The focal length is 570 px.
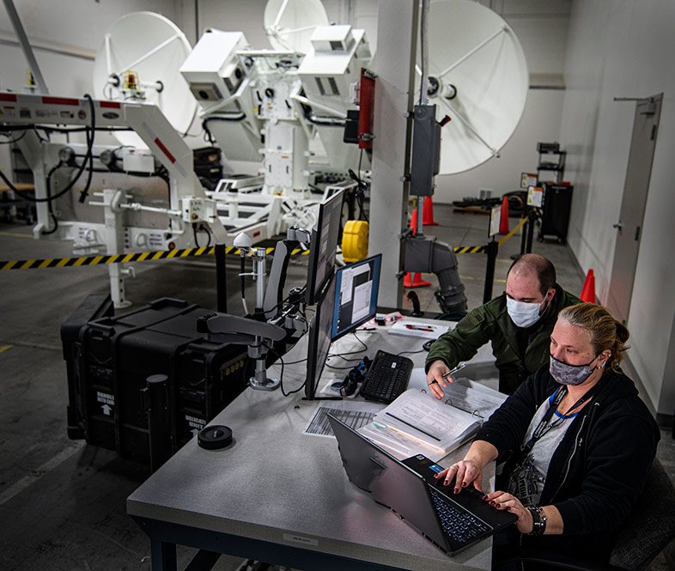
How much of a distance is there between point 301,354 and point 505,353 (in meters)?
0.94

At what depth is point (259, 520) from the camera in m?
1.53

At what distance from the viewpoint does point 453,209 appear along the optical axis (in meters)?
13.7

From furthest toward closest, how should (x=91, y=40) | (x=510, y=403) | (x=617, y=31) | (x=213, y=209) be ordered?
(x=91, y=40), (x=617, y=31), (x=213, y=209), (x=510, y=403)

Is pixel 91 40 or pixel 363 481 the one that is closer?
pixel 363 481

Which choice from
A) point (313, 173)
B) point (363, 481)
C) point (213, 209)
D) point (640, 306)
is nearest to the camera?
point (363, 481)

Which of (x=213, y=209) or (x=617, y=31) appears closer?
(x=213, y=209)

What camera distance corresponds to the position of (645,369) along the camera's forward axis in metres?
4.09

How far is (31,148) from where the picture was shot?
5.01m

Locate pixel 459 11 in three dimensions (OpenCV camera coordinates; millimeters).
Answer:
(1171, -2641, 5484)

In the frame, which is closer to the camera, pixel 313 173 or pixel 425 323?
pixel 425 323

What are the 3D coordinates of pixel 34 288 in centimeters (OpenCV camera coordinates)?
(-341, 3, 641)

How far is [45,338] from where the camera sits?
4.89 m

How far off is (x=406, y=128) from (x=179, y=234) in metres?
2.37

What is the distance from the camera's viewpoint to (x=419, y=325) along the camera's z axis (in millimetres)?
3184

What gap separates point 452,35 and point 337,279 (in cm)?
415

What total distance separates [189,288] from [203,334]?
3.79 metres

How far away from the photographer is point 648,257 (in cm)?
421

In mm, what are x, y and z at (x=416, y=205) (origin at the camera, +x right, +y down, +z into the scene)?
(608, -611, 4355)

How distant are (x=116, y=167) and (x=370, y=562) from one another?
450 centimetres

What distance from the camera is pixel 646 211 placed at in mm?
4398

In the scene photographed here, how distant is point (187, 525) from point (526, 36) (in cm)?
1468

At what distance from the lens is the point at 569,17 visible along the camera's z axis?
1326cm
